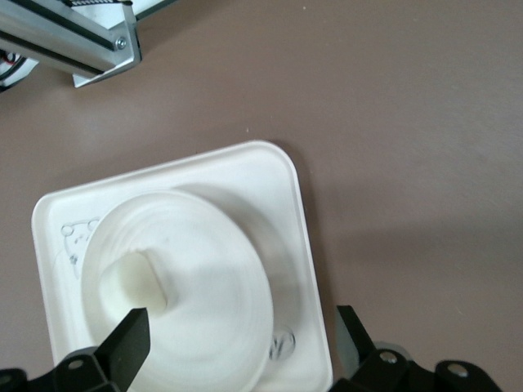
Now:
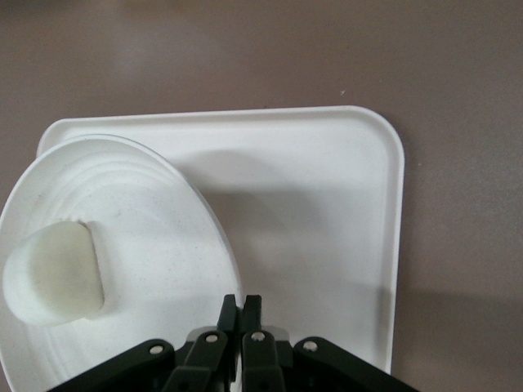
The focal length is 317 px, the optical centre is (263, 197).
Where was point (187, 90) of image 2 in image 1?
[137, 151]
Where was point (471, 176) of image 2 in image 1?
[345, 173]
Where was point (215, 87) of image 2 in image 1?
[157, 145]
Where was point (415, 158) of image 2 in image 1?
[307, 168]
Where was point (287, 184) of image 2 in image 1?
[224, 207]
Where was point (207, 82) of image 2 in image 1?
[150, 143]
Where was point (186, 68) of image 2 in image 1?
[132, 135]
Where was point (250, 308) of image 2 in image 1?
on the gripper
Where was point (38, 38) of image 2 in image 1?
[12, 133]
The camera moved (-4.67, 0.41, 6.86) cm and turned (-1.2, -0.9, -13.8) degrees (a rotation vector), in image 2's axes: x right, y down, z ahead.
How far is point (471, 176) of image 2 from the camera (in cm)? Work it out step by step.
Match in image 1: (345, 173)
Lens distortion: small
With the camera's turn undone = (345, 173) rotated by (1.2, 0.9, 13.8) degrees = (355, 187)
Shift in x = 355 - 471 = -116 px
Pixels from centre = 355 - 263 = 92 px
Depth = (focal length * move right - pixels from centre * move ahead) / shift = (317 * (-4.67) - 92 * 6.86) / (-116) = (-1480.39 - 631.12) / (-116) = -2111.51 / (-116) = 18.2 cm
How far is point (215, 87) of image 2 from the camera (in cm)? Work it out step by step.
Match in image 1: (157, 145)
Lens distortion: small
With the camera's turn undone = (157, 145) rotated by (1.2, 0.9, 13.8) degrees = (178, 115)
Shift in x = 178 - 215 = -37 px
Pixels from centre = 178 - 263 = -85 px
Depth = (focal length * move right - pixels from centre * move ahead) / shift = (317 * (-4.67) - (-85) * 6.86) / (-37) = (-1480.39 - (-583.1)) / (-37) = -897.29 / (-37) = 24.3 cm
